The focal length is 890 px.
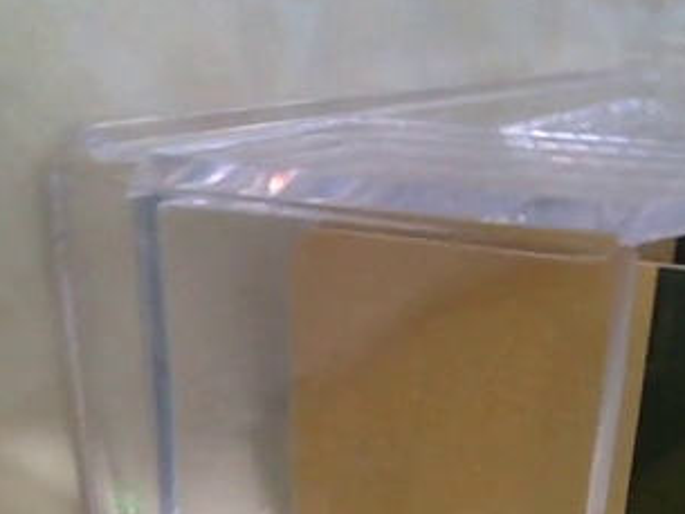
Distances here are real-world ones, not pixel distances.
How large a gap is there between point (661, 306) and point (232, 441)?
0.155ft

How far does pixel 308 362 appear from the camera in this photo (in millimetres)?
88

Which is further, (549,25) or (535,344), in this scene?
(549,25)

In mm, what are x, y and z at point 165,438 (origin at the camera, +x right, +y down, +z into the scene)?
(-19, 19, 91)

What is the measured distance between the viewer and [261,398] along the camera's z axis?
0.098 metres

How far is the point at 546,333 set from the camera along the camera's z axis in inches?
2.74

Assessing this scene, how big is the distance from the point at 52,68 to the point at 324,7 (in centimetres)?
3.2

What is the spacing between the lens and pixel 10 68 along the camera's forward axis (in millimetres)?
74

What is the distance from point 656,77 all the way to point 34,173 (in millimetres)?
108

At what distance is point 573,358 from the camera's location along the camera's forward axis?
0.225ft

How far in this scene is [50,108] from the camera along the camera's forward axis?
77 millimetres

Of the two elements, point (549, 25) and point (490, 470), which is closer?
point (490, 470)

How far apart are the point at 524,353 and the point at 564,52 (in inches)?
2.77

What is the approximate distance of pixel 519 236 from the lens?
2.77 inches

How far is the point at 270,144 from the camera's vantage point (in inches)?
3.69

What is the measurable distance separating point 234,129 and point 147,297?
1.9 cm

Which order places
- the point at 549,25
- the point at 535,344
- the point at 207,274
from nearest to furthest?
the point at 535,344
the point at 207,274
the point at 549,25

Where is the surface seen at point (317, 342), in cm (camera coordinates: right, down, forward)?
(-0.2, 0.8, 8.6)

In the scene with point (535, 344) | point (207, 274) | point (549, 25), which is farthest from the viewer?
point (549, 25)

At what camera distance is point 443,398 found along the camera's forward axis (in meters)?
0.077

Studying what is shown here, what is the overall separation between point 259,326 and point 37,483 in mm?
28

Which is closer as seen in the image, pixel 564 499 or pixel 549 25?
pixel 564 499

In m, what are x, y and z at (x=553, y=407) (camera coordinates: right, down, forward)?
(0.017, 0.012, 0.071)
